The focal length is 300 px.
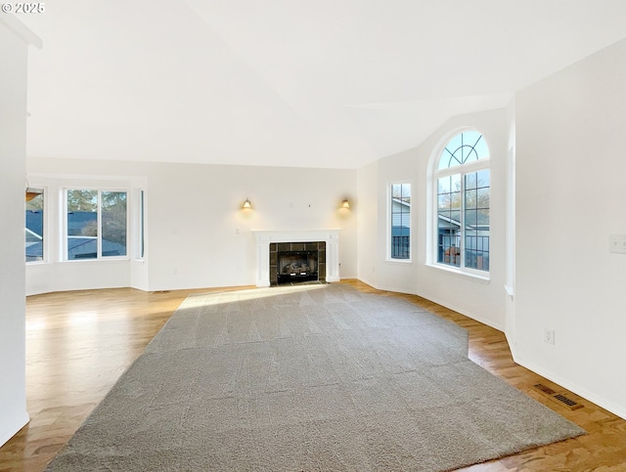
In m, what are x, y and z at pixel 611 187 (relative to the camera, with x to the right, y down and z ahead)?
(2.06, -0.34, 2.09)

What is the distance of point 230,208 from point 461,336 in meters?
4.64

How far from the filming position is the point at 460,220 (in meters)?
4.48

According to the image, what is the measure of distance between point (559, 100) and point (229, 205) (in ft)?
17.2

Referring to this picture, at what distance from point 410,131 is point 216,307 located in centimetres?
402

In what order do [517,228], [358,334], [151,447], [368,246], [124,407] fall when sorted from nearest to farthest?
[151,447]
[124,407]
[517,228]
[358,334]
[368,246]

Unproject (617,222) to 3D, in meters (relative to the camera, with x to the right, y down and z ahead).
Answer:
(2.07, -0.09, 2.06)

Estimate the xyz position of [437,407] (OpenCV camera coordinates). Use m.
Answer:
(0.86, 1.17, 2.08)

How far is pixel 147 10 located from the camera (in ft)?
9.70

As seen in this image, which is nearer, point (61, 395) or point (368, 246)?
point (61, 395)

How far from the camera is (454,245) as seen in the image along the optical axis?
4.64 meters

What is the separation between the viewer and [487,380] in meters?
2.44

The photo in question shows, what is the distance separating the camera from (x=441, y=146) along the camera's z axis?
187 inches

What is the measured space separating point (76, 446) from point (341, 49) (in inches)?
138

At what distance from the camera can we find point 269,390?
233 cm

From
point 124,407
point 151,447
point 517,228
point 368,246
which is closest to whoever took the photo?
point 151,447

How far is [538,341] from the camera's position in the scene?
263cm

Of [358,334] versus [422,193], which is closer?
[358,334]

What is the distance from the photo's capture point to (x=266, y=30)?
2885mm

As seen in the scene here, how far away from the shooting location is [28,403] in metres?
2.18

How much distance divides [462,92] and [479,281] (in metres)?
2.31

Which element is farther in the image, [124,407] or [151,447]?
[124,407]

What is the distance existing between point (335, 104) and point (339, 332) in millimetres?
2899
